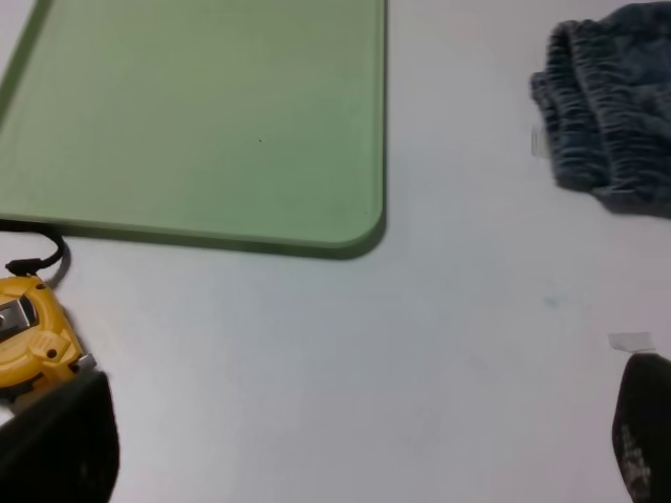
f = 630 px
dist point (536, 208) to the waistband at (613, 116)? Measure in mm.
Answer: ~83 mm
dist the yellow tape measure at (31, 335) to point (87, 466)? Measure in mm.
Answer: ~257 mm
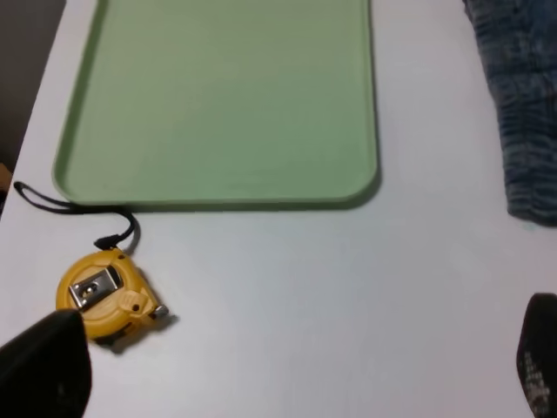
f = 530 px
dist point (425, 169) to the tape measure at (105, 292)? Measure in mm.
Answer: ~263 mm
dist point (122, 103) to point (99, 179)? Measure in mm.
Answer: ~82 mm
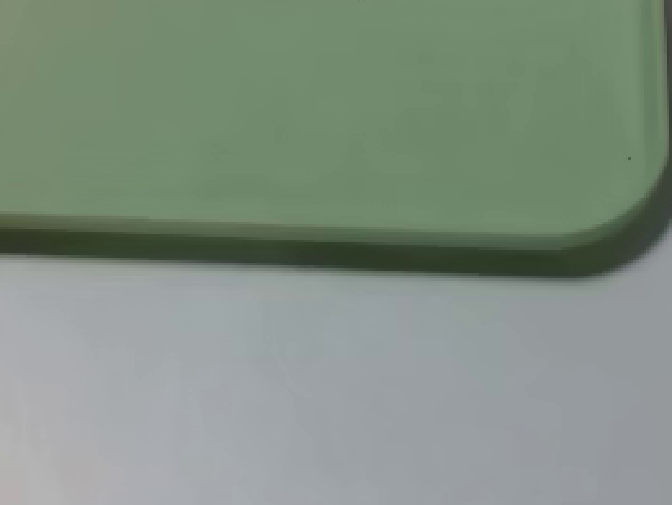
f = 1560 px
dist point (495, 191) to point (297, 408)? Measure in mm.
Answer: ~81 mm
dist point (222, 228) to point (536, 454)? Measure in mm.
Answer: ~101 mm
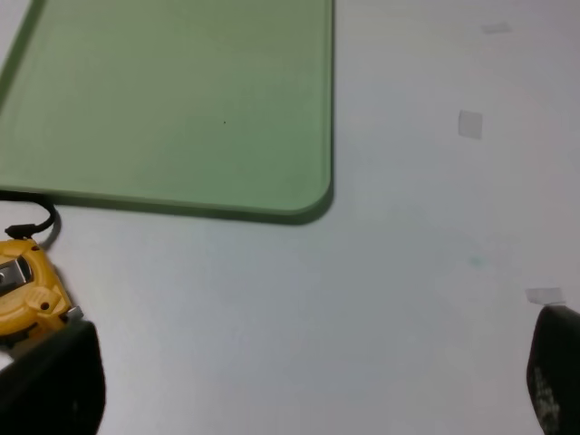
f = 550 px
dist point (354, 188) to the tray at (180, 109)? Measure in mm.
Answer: ~159 mm
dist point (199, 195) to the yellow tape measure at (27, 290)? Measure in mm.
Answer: ~133 mm
